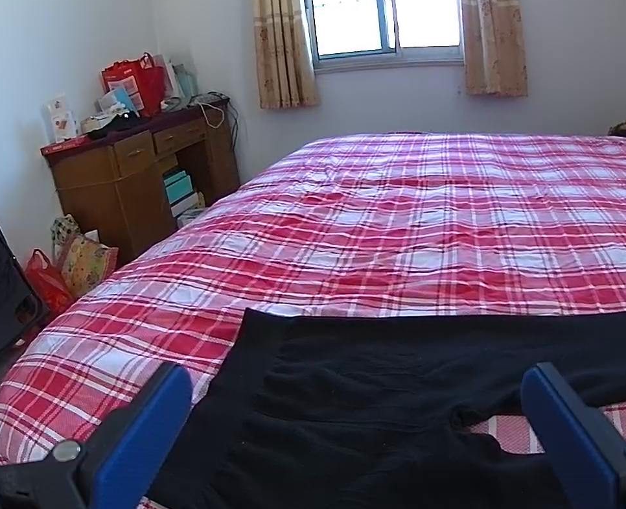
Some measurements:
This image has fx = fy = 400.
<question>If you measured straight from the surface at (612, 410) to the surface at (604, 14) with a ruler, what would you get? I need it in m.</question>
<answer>Around 2.47 m</answer>
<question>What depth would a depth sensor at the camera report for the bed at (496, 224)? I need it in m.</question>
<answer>Around 0.67 m</answer>
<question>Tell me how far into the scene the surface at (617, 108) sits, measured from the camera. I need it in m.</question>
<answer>Around 1.75 m</answer>
